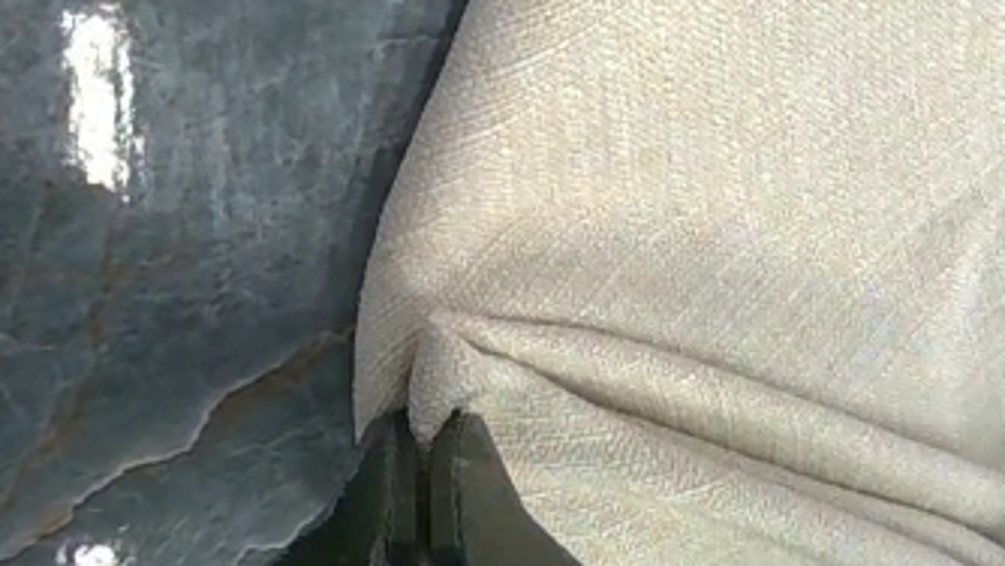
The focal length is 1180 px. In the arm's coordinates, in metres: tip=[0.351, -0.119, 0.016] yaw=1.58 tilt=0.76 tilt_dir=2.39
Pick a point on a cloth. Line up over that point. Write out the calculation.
Cloth: at (916, 67)
Spot straight below the gripper: (396, 420)
Gap right in the picture ≈ 0.094 m
Gap up in the picture ≈ 0.037 m
Picture right, in the arm's axes = (cos(yaw), sin(yaw)) = (cos(1.58), sin(1.58)) = (-0.009, 1.000)
Picture up, in the arm's axes = (-sin(yaw), cos(yaw)) = (-1.000, -0.009)
Move = gap right × picture right + gap up × picture up = 0.094 × (-0.009, 1.000) + 0.037 × (-1.000, -0.009) = (-0.038, 0.094) m
Target = tip + move = (0.351, -0.119) + (-0.038, 0.094) = (0.313, -0.025) m
Length of the move = √((-0.038)² + 0.094²) = 0.101 m
Lined up to begin with (within 0.02 m)? 0.101 ≥ 0.02, so no
